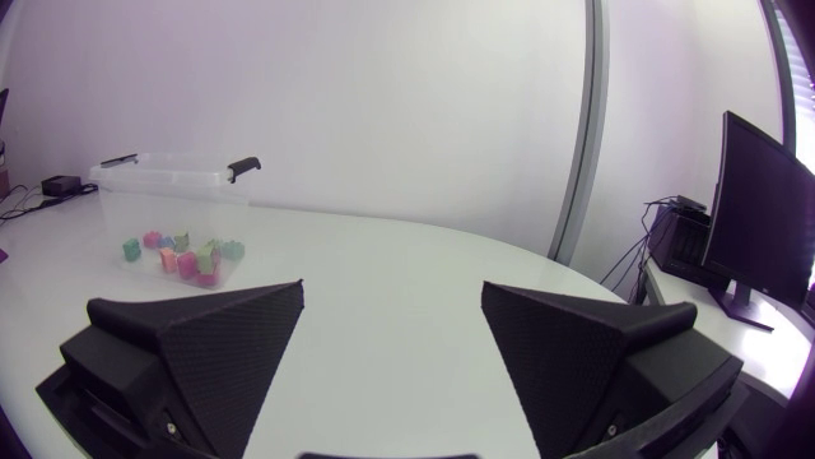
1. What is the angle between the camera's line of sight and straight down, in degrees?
71
